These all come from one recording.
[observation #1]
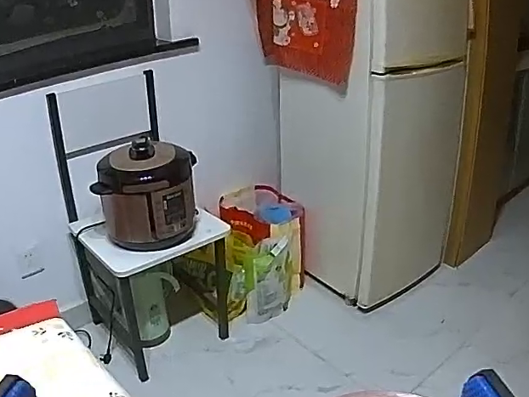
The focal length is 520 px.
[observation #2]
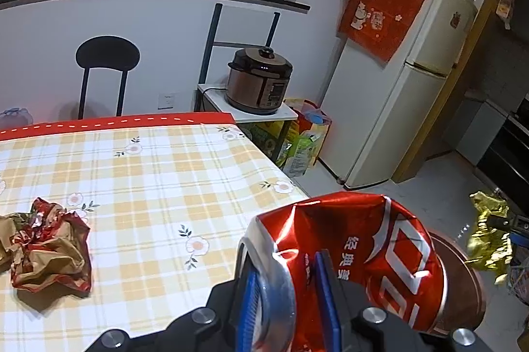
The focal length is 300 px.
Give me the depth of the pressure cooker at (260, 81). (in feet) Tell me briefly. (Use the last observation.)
I'd estimate 3.9 ft.

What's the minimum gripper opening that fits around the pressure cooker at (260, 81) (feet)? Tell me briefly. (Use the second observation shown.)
The pressure cooker at (260, 81): about 0.9 ft.

